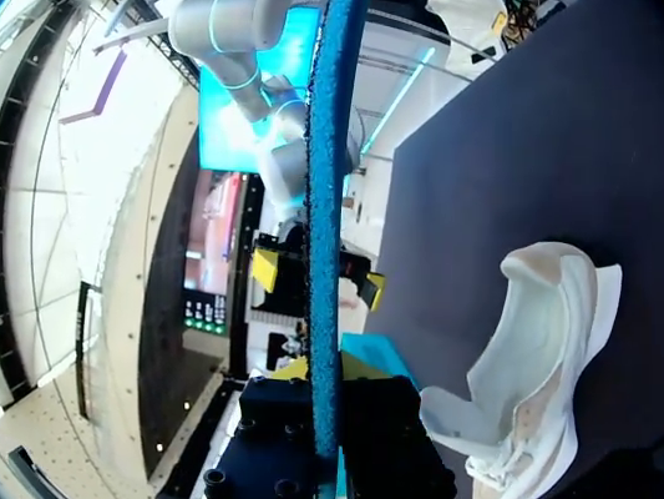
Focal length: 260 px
The surface at column 373, row 85 appears at a camera distance of 3.6 meters.
The surface at column 106, row 252 appears at a camera distance of 4.1 meters.
The surface at column 199, row 296 appears at a camera distance of 6.6 meters.
The surface at column 146, row 367 appears at a camera distance of 4.8 meters.
